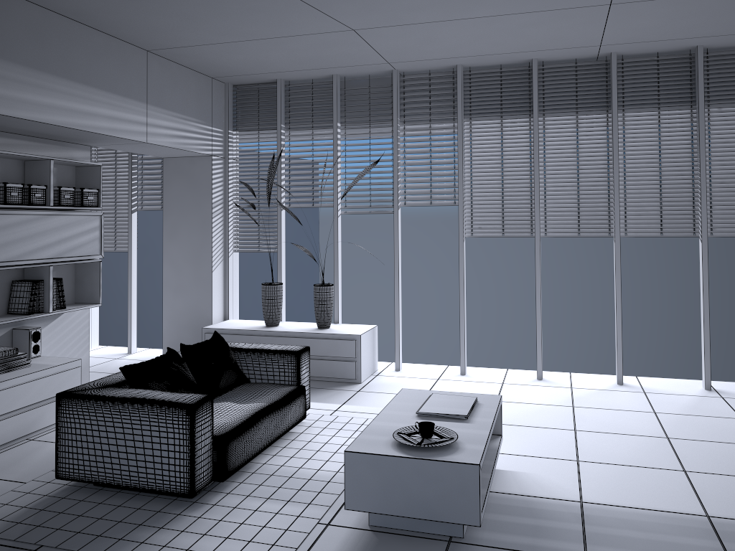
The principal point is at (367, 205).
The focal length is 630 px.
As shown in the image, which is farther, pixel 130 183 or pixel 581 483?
pixel 130 183

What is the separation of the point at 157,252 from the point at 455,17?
1056 centimetres

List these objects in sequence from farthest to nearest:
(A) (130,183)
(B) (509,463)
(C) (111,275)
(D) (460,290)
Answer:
(C) (111,275), (A) (130,183), (D) (460,290), (B) (509,463)

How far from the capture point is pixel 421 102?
22.0ft

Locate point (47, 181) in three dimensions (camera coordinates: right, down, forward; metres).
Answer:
(-2.53, -0.18, 5.01)

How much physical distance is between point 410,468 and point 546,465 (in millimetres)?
1321

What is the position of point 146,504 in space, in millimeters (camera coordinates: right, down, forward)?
(-1173, 1589, 3363)

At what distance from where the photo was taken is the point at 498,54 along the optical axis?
19.4 feet

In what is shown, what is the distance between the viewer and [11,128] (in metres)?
4.74

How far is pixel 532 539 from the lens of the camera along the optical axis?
9.73 ft

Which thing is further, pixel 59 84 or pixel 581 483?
pixel 59 84

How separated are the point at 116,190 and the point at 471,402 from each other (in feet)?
17.8

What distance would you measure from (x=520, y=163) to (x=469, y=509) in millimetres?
3930

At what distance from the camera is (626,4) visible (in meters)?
4.58

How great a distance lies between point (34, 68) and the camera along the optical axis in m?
4.46

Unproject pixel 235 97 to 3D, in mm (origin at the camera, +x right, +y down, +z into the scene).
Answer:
(-1510, -1238, 7254)

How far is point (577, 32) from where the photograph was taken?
5247mm

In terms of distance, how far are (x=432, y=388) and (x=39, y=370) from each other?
10.4 ft

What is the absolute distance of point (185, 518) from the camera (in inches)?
126

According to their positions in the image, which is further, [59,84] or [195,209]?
[195,209]

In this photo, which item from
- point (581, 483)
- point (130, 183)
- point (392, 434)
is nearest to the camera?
point (392, 434)

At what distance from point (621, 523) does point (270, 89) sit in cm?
554

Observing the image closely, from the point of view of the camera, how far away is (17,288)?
4.91m
